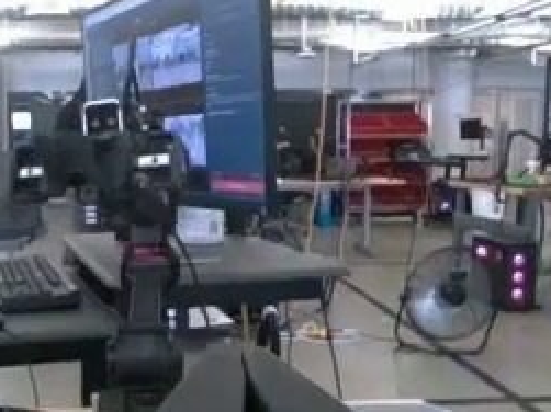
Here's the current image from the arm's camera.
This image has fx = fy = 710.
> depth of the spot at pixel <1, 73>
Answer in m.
around 4.922 m
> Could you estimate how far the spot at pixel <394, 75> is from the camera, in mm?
around 5639 mm
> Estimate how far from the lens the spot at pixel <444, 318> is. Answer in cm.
around 391.9 cm
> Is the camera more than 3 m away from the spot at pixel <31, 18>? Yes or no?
yes
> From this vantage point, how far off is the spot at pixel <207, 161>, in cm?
around 121.6 cm
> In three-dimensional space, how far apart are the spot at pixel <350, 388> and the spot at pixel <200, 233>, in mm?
around 2105 mm
